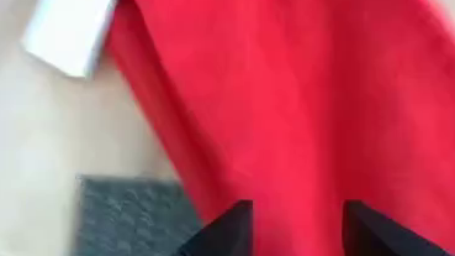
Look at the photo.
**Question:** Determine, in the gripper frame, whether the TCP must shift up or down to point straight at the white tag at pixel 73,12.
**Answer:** up

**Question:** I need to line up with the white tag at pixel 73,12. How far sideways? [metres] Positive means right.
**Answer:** -0.103

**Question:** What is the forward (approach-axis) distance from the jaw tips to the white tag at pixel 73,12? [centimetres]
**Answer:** 10.0

